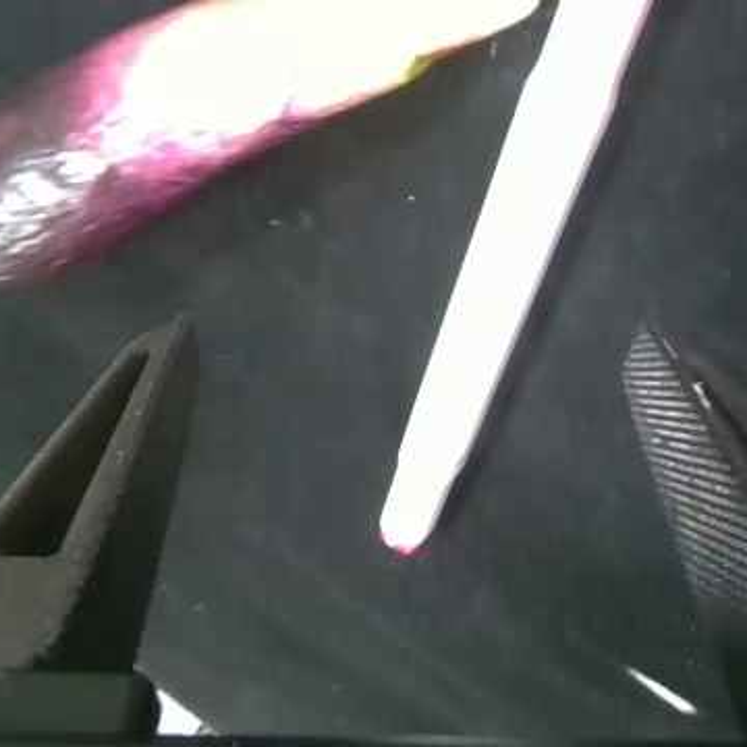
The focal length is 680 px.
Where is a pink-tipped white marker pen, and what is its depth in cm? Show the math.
Pixel: (501, 291)
Endpoints: (466, 254), (540, 281)
Size in the image = √((540 - 466)² + (281 - 254)²) = 79 px
True size ≈ 1.6 cm
Distance from the camera = focal length · true size / size in the image = 680 · 1.6 / 79 = 13.8 cm
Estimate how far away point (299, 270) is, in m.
0.172
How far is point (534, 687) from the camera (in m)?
0.201
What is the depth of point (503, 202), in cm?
13.4
